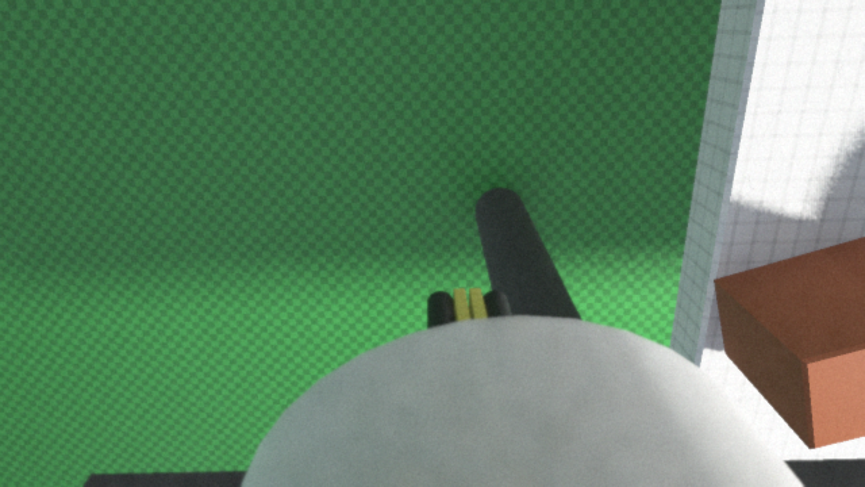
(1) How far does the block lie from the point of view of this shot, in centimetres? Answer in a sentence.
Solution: In camera coordinates, the block has a depth of 18.7 centimeters.
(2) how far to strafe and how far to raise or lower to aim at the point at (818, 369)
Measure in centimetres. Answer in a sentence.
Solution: Aligning the claw with the point at (818, 369) in the gripper's own frame takes 12.1 centimeters right and 5.2 centimeters down.
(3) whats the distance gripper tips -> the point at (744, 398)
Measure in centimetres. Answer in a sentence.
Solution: The point at (744, 398) is located 21.2 centimeters from the end effector's fingertips.
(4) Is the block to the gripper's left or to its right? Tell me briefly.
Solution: Measured against the claw, the block lies right.
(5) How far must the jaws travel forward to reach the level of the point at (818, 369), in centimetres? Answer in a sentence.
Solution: For the fingertips to be even with the point at (818, 369), the arm must advance 4.7 centimeters.
